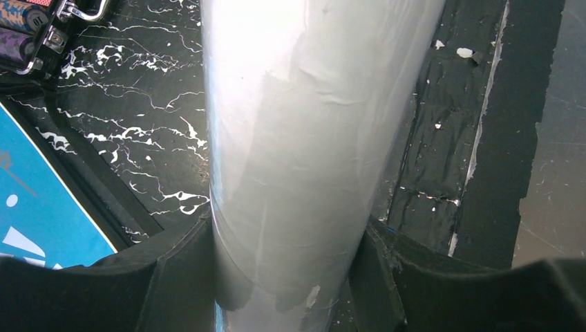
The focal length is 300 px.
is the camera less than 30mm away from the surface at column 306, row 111 no
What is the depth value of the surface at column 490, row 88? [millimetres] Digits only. 319
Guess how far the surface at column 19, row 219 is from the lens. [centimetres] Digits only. 37
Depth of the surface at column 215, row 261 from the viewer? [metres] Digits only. 0.11
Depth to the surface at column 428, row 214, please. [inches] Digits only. 12
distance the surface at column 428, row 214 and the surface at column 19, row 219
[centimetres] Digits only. 49
